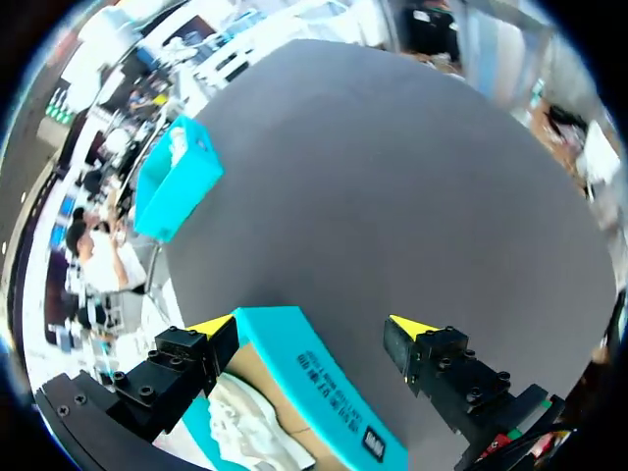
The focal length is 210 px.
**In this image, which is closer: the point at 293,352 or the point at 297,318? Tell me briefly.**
The point at 293,352 sits closer.

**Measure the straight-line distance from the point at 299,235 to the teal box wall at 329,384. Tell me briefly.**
0.251 m

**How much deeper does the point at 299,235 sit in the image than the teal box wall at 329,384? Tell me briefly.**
The point at 299,235 is farther by 0.143 m.

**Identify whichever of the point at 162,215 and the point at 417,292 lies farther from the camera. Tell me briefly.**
the point at 162,215

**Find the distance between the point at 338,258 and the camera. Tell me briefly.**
About 0.335 m.

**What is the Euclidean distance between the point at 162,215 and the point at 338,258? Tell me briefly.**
Straight line: 0.505 m.

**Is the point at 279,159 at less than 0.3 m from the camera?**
No

